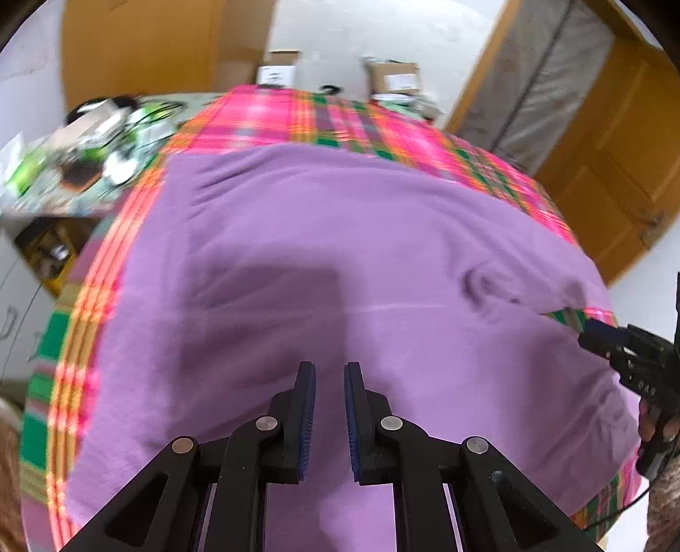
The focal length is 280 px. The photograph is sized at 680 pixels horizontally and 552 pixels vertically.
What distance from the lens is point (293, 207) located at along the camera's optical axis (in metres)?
0.202

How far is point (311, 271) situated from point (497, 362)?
0.473 ft

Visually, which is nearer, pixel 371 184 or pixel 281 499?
pixel 281 499

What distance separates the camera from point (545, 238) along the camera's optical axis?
33.7cm

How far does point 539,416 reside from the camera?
0.147m

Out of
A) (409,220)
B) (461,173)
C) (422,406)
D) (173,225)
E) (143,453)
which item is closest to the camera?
(143,453)

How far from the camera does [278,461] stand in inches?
2.34

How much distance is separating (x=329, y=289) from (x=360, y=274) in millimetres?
26

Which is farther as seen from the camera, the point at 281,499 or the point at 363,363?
the point at 363,363

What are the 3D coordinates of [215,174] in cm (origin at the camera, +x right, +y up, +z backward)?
(-10.1, 8.6, -20.0)

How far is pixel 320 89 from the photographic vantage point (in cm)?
110.6

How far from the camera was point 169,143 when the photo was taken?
0.252m

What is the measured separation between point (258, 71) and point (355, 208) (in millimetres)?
1220

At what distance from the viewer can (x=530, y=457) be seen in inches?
5.05

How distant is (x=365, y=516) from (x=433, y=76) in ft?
4.838

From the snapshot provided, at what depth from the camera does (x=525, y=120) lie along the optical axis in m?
1.263

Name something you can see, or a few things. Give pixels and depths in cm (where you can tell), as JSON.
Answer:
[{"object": "wooden door", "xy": [625, 148]}, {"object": "purple garment", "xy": [334, 259], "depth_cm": 18.5}, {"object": "cluttered side table", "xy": [79, 148]}]

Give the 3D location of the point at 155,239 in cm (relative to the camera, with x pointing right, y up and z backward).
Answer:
(-12.6, 2.8, -15.7)
